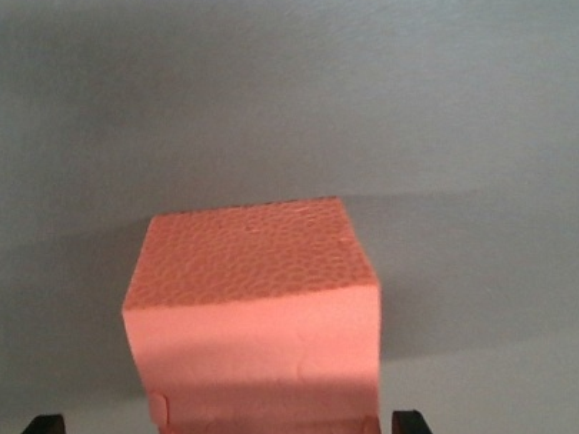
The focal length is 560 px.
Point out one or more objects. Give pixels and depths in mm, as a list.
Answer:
- orange block (256,347): 133 mm

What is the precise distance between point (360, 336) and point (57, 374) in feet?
0.40

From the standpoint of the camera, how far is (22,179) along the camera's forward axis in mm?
166

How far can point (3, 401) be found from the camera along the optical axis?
7.76 inches

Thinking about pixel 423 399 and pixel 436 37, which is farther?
pixel 423 399

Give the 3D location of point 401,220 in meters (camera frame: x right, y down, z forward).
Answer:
(0.036, 0.001, 0.184)

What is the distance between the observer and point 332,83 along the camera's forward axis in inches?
6.48

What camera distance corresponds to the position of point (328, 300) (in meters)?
0.13

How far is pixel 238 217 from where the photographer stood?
0.17 meters

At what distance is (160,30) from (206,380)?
0.315ft

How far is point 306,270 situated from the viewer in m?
0.14

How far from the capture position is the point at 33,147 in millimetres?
163

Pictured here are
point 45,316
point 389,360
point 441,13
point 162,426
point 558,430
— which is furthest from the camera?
point 558,430

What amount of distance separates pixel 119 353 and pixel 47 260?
1.66 inches

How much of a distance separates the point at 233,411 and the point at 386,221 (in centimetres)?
8.0

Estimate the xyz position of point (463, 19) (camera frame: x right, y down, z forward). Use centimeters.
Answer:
(5.0, -5.7, 16.1)

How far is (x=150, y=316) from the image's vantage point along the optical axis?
0.13m

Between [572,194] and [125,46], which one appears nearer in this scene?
[125,46]
